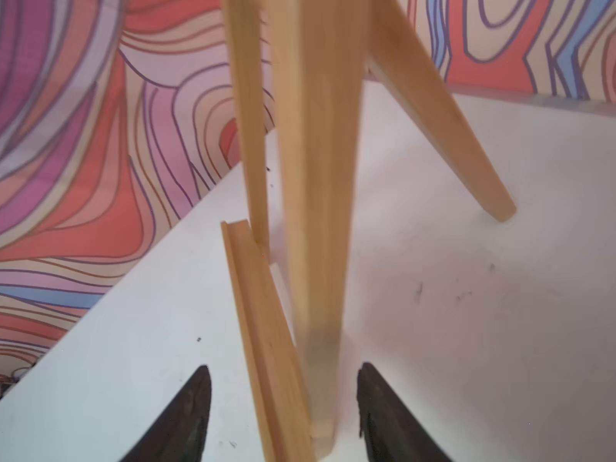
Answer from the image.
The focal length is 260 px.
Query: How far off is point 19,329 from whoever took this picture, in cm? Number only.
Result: 36.0
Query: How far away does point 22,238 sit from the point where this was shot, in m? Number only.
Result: 0.319
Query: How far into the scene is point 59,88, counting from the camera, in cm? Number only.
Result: 28.7
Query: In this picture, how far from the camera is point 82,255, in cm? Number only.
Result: 37.6
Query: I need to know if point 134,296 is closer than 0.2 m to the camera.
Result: no
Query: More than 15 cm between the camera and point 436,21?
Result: yes
